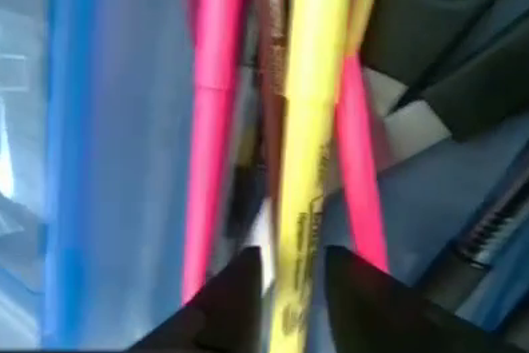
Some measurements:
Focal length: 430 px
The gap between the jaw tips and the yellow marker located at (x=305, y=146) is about 3.4 cm.
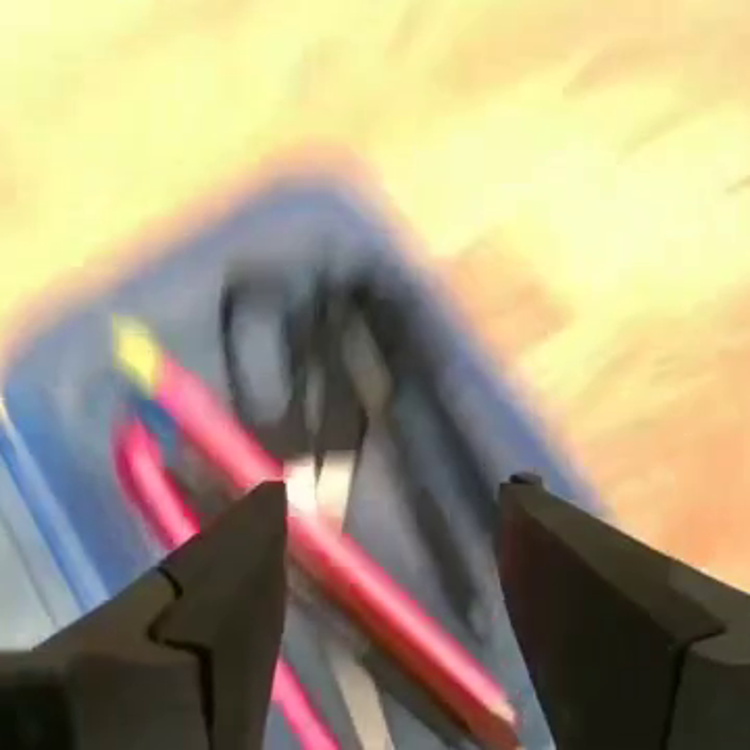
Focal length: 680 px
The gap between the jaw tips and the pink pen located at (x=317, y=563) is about 11.4 cm.
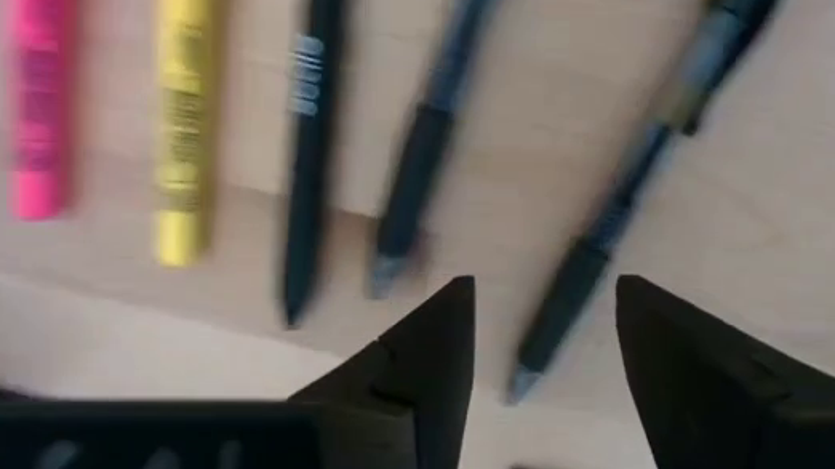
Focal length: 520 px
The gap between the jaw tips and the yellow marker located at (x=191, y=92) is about 9.9 cm.
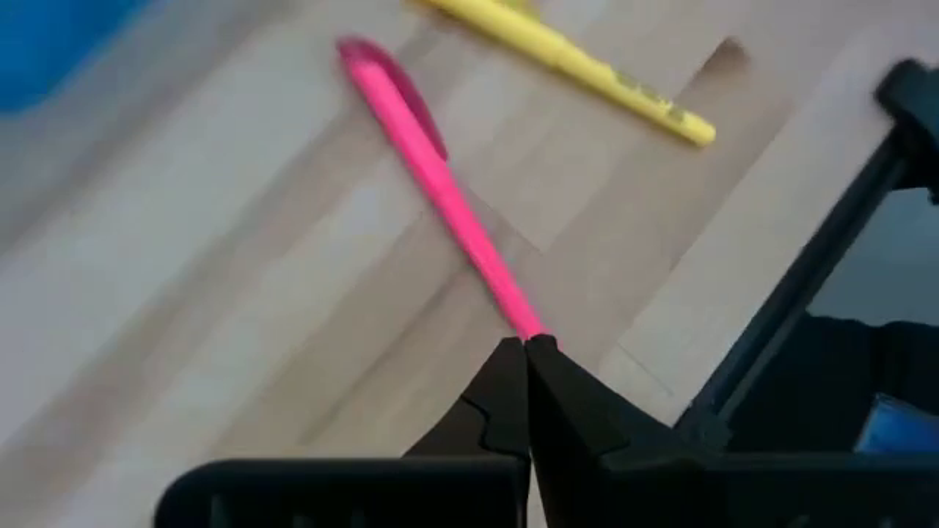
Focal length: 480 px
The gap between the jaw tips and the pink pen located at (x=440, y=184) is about 8.7 cm.
